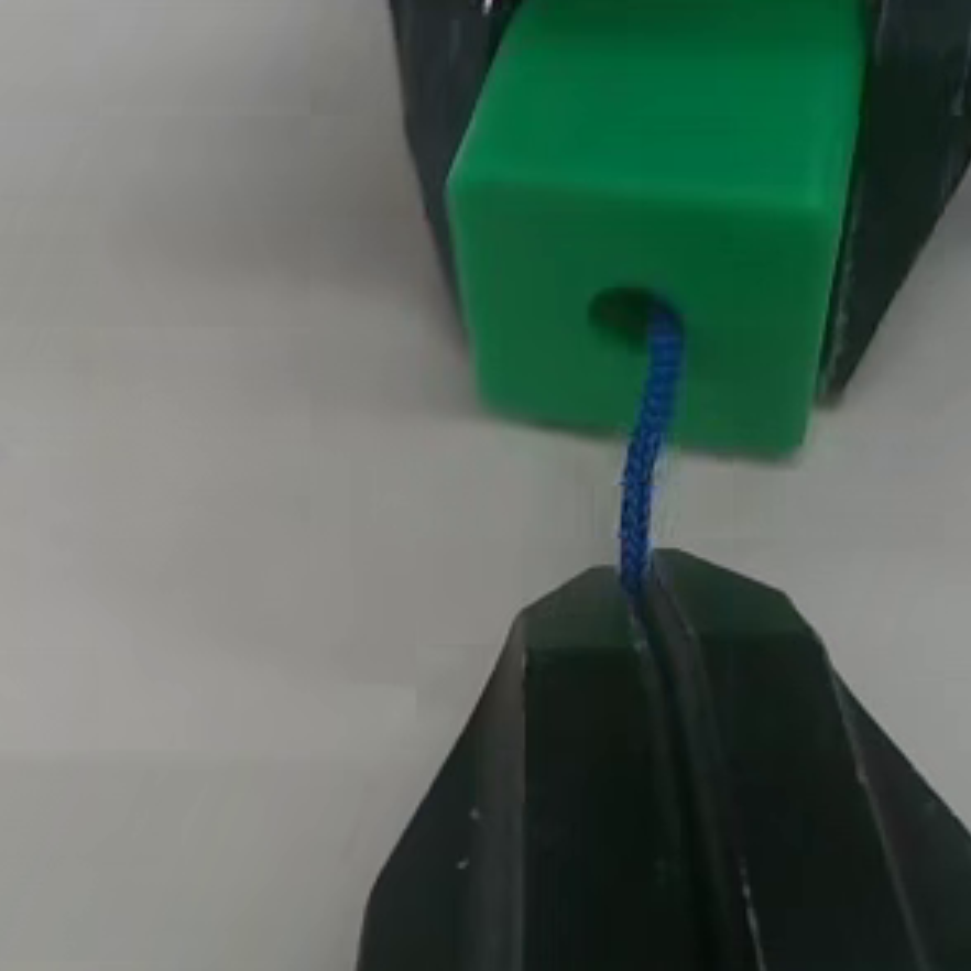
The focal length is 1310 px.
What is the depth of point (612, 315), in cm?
11.0
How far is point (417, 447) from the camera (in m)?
0.123
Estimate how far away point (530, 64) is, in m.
0.109
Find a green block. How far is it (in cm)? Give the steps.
Pixel: (665, 130)
Edge pixels: (456, 158), (841, 220)
Span in the image = √((841 - 456)² + (220 - 158)²) = 390 px
True span ≈ 3.0 cm
Depth = focal length · true span / span in the image = 1310 · 3.0 / 390 = 10.1 cm
